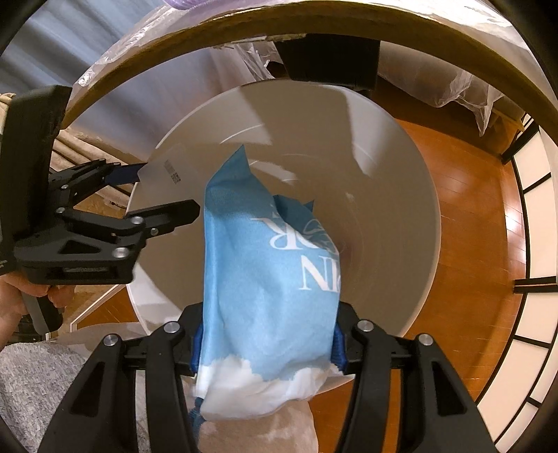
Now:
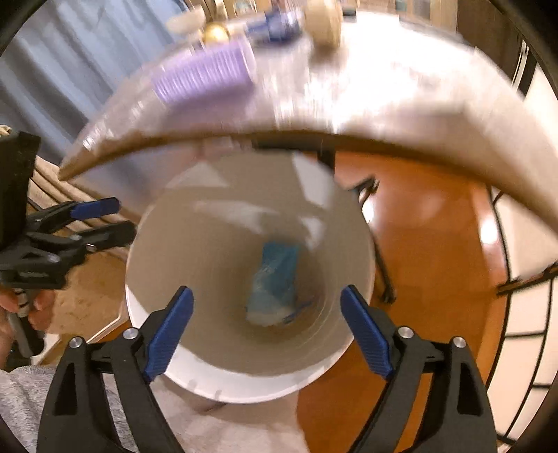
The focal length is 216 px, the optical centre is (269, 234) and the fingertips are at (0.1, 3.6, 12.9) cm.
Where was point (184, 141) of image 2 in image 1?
[193, 43]
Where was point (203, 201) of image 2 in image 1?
[225, 144]
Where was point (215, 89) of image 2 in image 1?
out of view
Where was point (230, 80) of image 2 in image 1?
out of view
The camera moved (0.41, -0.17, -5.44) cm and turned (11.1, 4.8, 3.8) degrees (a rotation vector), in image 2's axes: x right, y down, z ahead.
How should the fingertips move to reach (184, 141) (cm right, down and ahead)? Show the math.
Same point in image 1: (193, 43)
Lens distortion: too large to triangulate
Estimated depth ≈ 13.1 cm
Right of the camera ≈ -5.9 cm
Down from the camera ≈ -6.4 cm
Offset = (right, down, depth) − fingertips = (-5.9, -6.4, 13.1) − (0.1, 3.6, 12.9) = (-6.0, -10.0, 0.2) cm
Between the fingers? no
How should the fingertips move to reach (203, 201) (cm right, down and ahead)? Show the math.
Same point in image 1: (225, 144)
Lens distortion: small
Without the rotation = (225, 144) rotated by (-11.1, -4.8, -3.8) degrees = (205, 192)
Disparity in y = 192 − 201 = -9 px, too small to triangulate
Estimated depth ≈ 30.1 cm
Right of the camera ≈ -9.6 cm
Down from the camera ≈ -4.7 cm
Offset = (right, down, depth) − fingertips = (-9.6, -4.7, 30.1) − (0.1, 3.6, 12.9) = (-9.7, -8.3, 17.2) cm
Between the fingers? no
